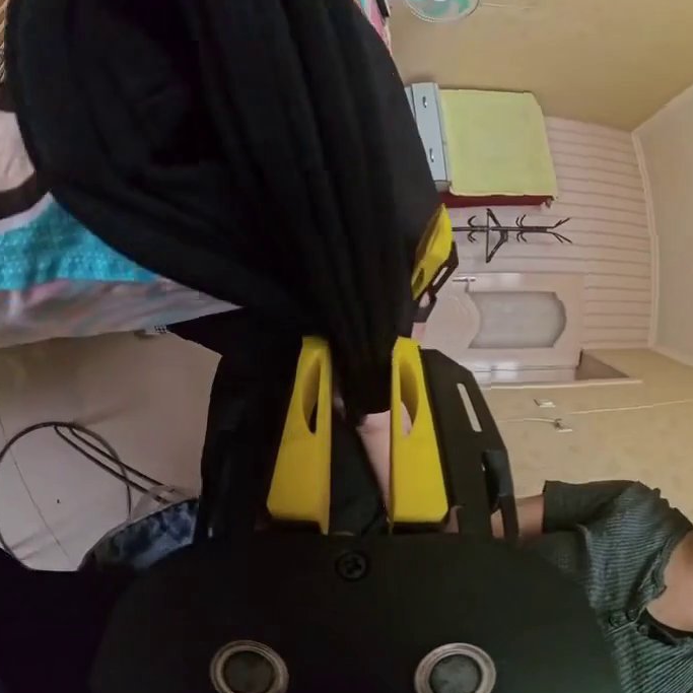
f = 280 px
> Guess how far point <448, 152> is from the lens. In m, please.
It's about 1.99 m away.
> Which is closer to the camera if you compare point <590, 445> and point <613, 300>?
Point <590, 445> sits closer.
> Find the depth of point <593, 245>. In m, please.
2.08 m or so.
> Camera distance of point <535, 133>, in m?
Approximately 1.75 m.
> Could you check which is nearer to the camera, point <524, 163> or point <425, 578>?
Point <425, 578> is the nearer one.
